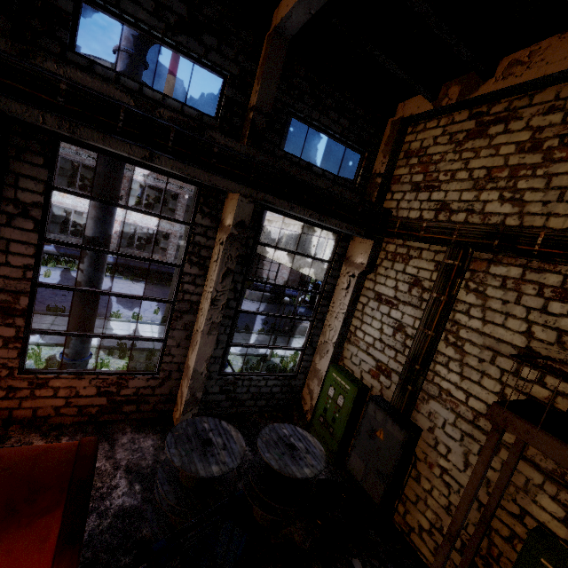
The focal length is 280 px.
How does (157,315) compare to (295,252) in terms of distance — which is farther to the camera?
(157,315)

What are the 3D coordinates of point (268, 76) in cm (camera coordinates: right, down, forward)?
(-35, -469, 643)

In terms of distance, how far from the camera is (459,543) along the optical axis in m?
5.66

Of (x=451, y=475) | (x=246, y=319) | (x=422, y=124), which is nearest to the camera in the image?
(x=451, y=475)

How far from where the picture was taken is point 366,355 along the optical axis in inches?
334

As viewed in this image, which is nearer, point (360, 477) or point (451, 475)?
point (451, 475)

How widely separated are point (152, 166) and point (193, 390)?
5497 mm

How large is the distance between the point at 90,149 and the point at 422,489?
10266 mm

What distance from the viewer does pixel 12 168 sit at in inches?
209

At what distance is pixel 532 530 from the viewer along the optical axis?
4527 millimetres

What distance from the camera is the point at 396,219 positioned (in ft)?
27.2

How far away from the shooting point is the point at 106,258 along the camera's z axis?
7.37 m

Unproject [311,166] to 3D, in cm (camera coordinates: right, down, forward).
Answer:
(79, -333, 803)

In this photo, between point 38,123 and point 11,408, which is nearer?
point 38,123

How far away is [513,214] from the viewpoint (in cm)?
583

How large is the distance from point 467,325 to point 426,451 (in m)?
3.04

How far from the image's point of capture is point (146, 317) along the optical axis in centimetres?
1587

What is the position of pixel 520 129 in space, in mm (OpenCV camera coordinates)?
(4987, -3265, 5988)

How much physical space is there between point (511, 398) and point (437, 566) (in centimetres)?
313

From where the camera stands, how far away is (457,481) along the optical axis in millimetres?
5875

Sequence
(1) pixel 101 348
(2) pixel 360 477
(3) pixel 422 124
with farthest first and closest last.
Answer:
(1) pixel 101 348
(3) pixel 422 124
(2) pixel 360 477

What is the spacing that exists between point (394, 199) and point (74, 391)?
392 inches

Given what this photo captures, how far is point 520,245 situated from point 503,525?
5189 millimetres
